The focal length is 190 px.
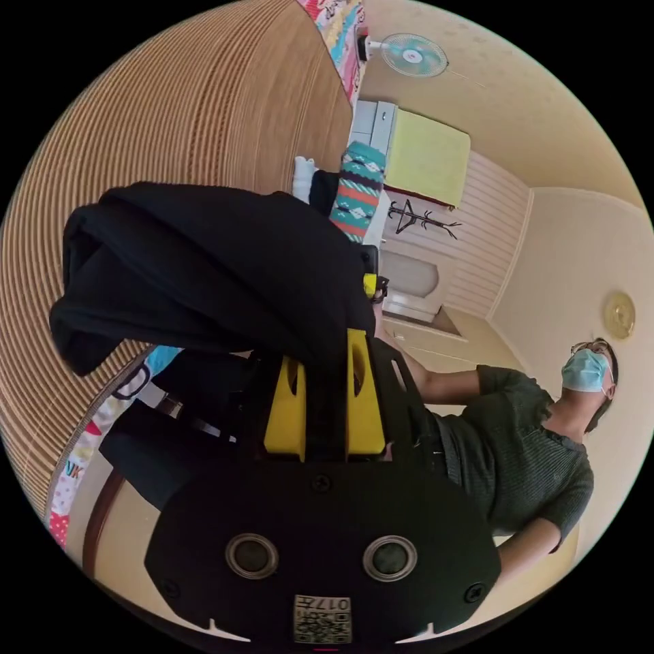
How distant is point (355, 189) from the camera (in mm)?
496

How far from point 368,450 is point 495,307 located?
10.344 ft

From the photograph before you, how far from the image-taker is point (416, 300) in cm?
234.5

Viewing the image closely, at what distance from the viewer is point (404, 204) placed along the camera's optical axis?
168.6cm

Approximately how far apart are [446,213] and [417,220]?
1.174ft

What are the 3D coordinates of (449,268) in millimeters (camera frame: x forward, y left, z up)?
(2056, -1504, 818)

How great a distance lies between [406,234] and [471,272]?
1.001 meters

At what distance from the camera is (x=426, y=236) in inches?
74.96

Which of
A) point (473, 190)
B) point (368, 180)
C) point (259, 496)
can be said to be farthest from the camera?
point (473, 190)

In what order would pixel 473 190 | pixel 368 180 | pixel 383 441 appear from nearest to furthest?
pixel 383 441
pixel 368 180
pixel 473 190

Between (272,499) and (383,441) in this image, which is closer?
(272,499)

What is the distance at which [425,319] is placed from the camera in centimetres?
238.4

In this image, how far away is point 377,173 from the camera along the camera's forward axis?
0.465 metres

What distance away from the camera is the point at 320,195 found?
1.859 ft

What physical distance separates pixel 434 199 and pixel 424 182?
213mm

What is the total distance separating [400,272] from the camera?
224.1 centimetres

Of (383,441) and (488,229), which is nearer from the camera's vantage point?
(383,441)

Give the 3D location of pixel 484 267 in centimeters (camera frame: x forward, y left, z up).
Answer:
(192.0, -199.3, 86.2)

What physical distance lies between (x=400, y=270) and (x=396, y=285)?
0.209 m

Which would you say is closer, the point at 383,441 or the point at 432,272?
the point at 383,441

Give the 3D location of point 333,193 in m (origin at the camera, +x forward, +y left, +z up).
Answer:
(0.553, -0.011, 0.478)

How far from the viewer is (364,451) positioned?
6.1cm

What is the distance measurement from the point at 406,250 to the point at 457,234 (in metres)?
0.676
